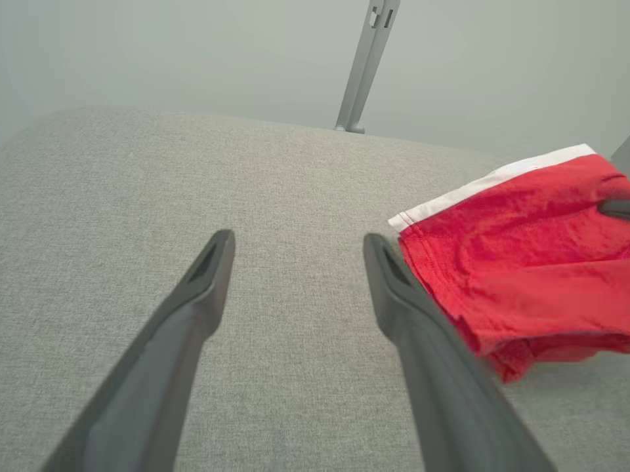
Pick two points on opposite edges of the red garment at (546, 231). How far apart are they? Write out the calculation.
Actual size ≈ 14.9 cm
Endpoints: (533, 158), (570, 360)
Size in pixels = √((570 - 533)² + (360 - 158)²) = 205 px
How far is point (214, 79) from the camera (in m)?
0.66
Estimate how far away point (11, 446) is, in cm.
15.9
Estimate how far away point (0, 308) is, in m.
0.20
